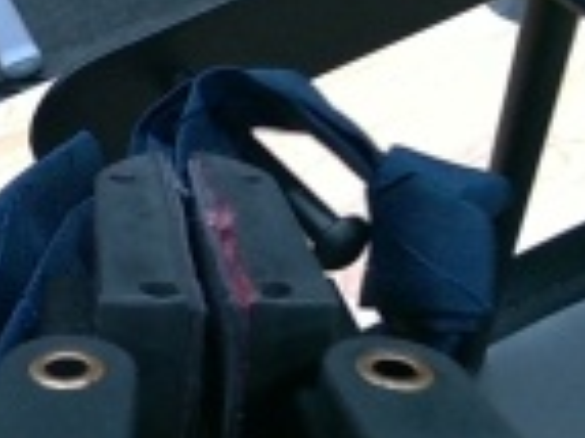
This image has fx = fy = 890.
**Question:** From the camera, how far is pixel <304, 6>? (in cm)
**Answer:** Depth: 14.4 cm.

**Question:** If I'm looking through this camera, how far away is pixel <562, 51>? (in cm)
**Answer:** About 21.1 cm.

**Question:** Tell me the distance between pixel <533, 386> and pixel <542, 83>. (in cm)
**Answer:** Straight line: 13.2 cm.

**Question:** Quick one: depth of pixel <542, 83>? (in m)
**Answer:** Roughly 0.219 m from the viewpoint.

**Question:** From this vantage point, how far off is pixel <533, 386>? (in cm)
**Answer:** That's 31.6 cm.

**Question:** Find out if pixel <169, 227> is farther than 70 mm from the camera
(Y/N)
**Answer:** Y

